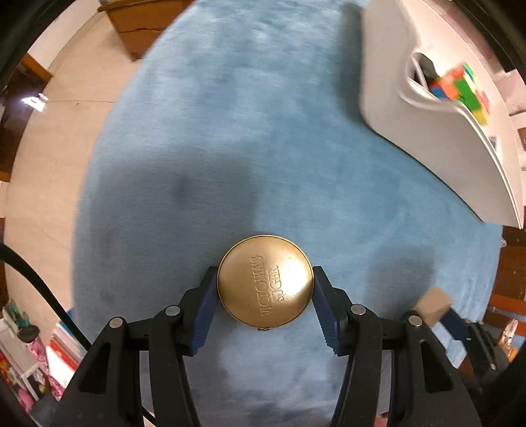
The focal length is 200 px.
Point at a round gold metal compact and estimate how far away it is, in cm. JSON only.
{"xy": [264, 281], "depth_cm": 9.9}
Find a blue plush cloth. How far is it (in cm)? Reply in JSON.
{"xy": [229, 131], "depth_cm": 12.8}
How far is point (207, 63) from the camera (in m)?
0.12
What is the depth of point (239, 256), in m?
0.10
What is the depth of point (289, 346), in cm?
13.7
